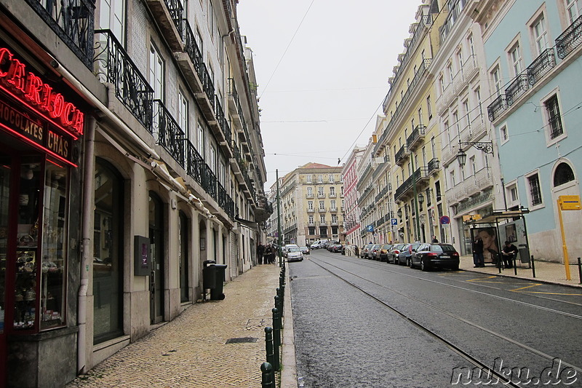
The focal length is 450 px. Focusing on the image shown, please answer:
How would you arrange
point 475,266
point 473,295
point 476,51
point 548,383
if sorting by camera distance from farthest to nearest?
1. point 476,51
2. point 475,266
3. point 473,295
4. point 548,383

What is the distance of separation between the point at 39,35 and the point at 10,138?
3.77 ft

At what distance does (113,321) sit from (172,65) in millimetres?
7484

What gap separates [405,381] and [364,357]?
1.20m

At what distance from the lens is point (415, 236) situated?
43.4 m

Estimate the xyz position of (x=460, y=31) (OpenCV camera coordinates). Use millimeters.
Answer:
(11117, -10663, 29844)

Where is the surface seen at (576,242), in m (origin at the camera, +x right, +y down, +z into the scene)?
(11.42, 1.95, 18.16)

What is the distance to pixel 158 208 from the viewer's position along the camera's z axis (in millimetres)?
10727

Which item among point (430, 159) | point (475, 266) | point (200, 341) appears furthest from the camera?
point (430, 159)

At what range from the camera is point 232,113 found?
1047 inches

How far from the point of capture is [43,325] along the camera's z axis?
511 centimetres

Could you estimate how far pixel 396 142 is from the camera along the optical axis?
165 feet

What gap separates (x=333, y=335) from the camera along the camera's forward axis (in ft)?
25.6

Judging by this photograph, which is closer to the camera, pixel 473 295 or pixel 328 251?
pixel 473 295

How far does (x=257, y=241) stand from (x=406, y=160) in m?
18.2

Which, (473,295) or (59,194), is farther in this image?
(473,295)

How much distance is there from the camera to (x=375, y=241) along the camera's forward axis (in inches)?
2507

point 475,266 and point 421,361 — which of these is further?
point 475,266

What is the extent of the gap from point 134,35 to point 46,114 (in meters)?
4.93

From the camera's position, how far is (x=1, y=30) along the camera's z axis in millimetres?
4297

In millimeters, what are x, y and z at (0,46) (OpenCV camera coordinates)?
(-2753, -1392, 4301)

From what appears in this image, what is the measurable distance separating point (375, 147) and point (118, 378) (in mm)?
55495

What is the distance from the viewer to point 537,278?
49.7ft
